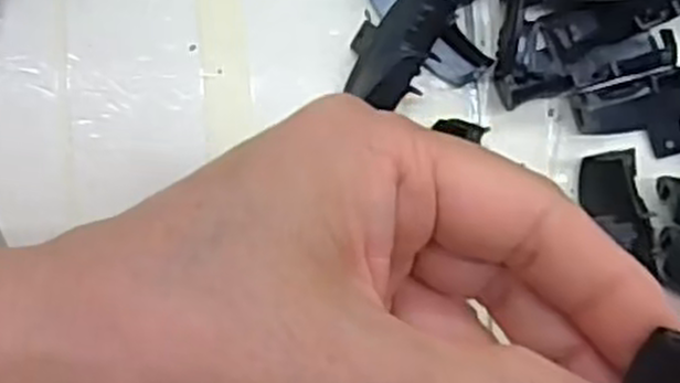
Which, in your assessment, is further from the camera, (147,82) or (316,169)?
(147,82)

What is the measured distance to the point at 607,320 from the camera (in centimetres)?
17.0

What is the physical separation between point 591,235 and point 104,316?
0.092m

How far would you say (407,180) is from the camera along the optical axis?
159 mm

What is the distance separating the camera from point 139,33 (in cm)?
22.3

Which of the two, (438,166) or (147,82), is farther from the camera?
(147,82)

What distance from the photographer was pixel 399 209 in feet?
0.524

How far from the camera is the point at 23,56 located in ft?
0.717

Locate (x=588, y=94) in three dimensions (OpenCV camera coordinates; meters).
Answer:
(0.061, -0.025, 0.222)

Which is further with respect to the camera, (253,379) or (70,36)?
(70,36)

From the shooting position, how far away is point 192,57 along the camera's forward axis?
0.735 ft

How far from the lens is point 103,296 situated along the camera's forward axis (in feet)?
0.457

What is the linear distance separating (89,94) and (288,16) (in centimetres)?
6.0

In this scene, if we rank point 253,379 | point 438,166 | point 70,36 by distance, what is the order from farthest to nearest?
1. point 70,36
2. point 438,166
3. point 253,379

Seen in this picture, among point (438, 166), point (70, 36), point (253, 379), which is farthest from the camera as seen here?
point (70, 36)

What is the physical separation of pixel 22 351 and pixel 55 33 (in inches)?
4.40

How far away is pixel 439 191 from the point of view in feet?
0.533

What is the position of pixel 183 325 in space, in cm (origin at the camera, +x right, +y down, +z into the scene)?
(-2.6, 2.2, 13.5)

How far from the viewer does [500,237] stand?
0.552 ft

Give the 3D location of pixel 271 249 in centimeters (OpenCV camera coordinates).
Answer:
(-1.2, 1.0, 14.4)

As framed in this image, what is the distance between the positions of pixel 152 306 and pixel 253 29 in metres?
0.109

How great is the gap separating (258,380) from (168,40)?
0.118 m
